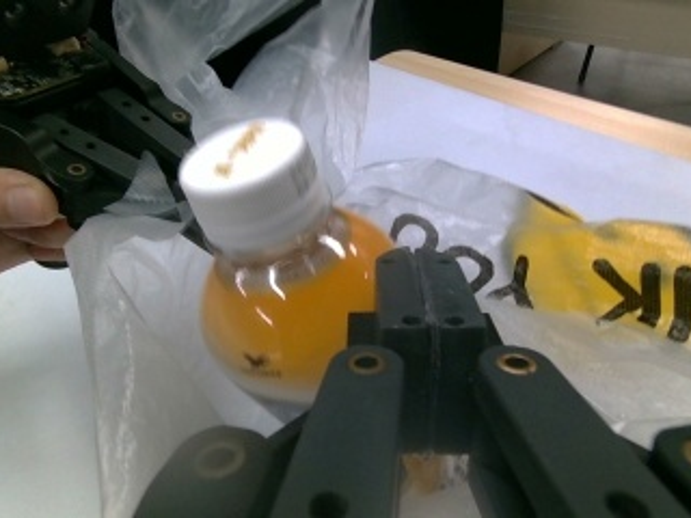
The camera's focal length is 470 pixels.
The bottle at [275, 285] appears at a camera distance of 0.112 meters.
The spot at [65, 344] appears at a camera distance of 0.329 meters.
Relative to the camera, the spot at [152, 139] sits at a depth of 0.177 meters.
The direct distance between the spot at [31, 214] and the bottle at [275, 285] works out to 0.102 meters.
